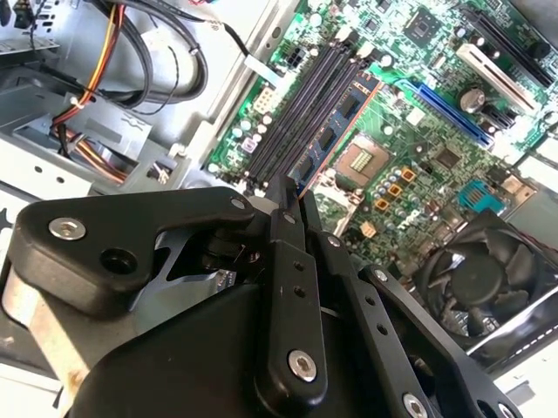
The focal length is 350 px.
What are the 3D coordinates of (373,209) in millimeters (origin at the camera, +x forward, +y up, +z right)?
(346, -1, 95)

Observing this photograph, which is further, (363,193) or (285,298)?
(363,193)

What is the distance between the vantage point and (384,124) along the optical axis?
0.998ft

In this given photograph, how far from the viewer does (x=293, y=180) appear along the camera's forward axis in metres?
0.157

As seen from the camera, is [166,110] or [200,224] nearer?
[200,224]

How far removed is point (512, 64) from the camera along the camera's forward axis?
27.4 cm

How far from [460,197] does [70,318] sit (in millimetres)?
353

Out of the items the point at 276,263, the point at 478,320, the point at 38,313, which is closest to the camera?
the point at 38,313

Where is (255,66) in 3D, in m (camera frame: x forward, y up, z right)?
(0.263, 0.109, -0.018)

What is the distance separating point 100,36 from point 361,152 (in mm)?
238

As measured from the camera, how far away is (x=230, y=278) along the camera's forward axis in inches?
4.37

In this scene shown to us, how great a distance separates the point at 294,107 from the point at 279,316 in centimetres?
24.3

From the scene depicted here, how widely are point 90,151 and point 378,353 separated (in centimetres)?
29.8

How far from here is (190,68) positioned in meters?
0.289

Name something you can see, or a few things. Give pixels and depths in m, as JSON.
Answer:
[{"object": "ram", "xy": [341, 118], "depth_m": 0.145}]

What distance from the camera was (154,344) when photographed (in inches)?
2.41

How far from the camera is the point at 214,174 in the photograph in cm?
32.3

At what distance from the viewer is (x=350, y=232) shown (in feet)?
1.176
